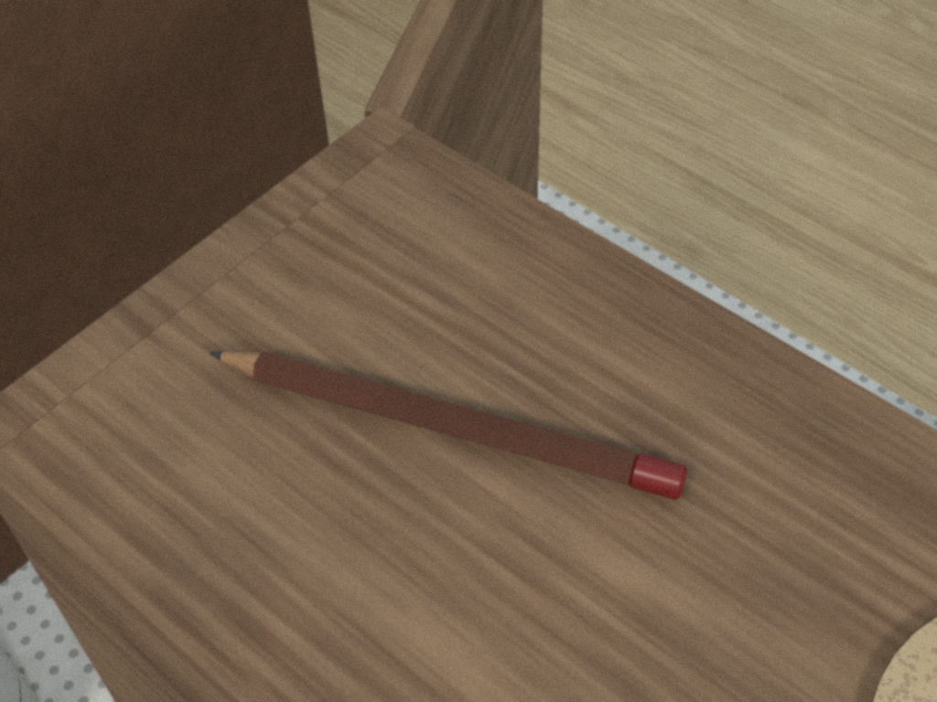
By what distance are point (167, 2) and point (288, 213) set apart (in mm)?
491

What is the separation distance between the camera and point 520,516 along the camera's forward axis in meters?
0.357

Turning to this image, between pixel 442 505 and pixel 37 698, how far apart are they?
37.2cm

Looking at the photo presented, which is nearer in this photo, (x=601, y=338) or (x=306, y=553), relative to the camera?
(x=306, y=553)

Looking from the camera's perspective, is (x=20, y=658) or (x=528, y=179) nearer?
(x=20, y=658)

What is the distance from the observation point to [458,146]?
22.11 inches

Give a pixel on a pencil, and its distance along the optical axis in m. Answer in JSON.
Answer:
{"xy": [463, 422], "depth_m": 0.366}

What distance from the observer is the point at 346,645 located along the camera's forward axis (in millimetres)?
334

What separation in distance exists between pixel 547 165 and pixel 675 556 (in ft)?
4.979

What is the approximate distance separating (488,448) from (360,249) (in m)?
0.091

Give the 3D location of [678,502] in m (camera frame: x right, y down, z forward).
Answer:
(0.059, 0.043, 0.358)

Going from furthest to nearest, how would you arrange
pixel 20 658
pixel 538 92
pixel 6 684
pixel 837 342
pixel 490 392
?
pixel 837 342 > pixel 538 92 > pixel 20 658 > pixel 6 684 > pixel 490 392

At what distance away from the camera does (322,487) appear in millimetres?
364

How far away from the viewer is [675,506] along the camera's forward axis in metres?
0.357

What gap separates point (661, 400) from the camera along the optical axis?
380mm

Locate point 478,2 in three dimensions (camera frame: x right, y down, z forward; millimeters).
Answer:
(4, -149, 541)

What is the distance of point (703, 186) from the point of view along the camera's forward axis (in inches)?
70.67

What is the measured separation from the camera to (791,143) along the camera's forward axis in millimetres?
1845
